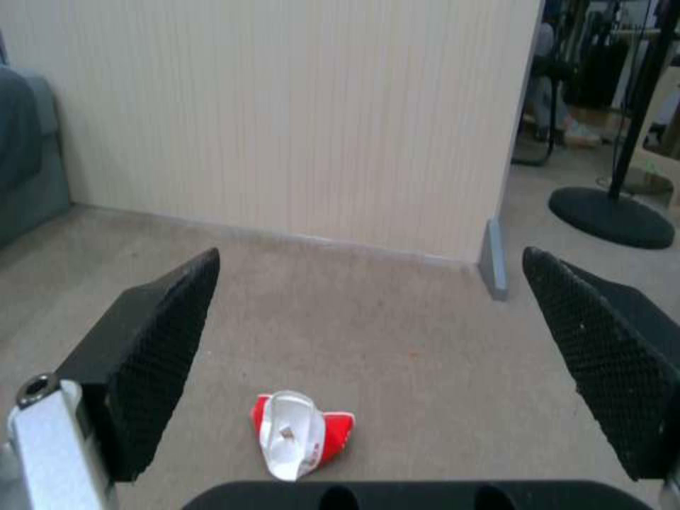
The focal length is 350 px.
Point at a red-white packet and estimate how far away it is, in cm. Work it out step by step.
Position in the image: (301, 433)
Edge pixels: (253, 421), (338, 455)
Span in the image = √((338 − 253)² + (455 − 421)²) = 92 px
True span ≈ 13.6 cm
Distance from the camera = focal length × true span / span in the image = 350 × 13.6 / 92 = 51.7 cm
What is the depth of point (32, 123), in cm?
90.0
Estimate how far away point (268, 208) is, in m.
1.026
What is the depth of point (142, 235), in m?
0.984
